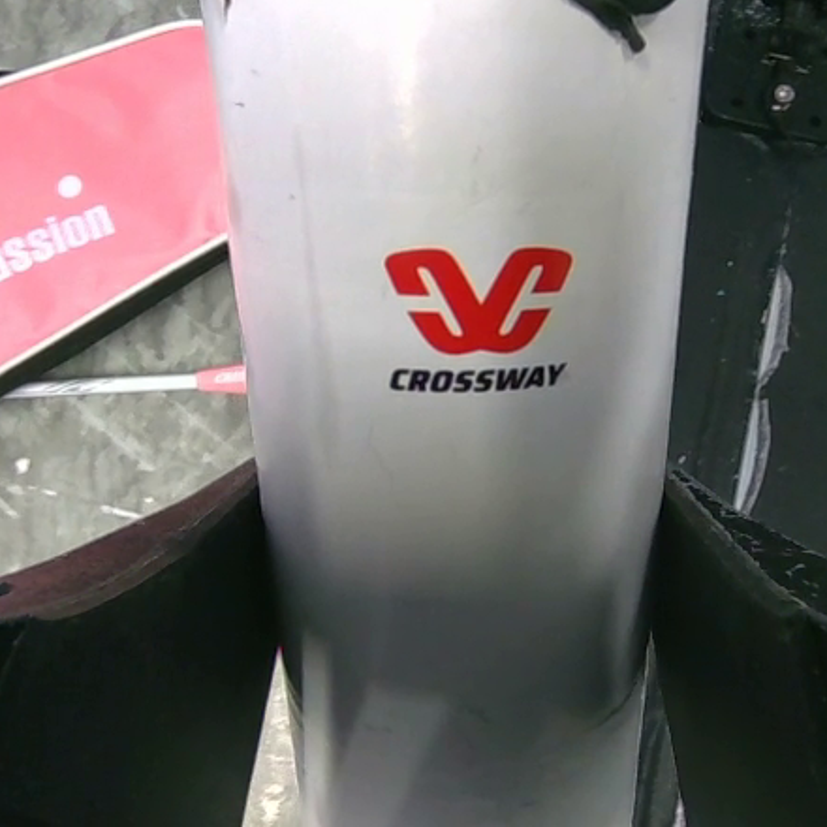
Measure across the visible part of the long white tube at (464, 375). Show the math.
True size ≈ 5.6 cm
Endpoints: (249, 375), (670, 375)
Size in the image = 670 - 249 = 421 px
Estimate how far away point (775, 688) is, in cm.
7.0
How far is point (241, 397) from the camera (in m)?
0.34
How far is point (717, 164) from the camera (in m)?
0.37
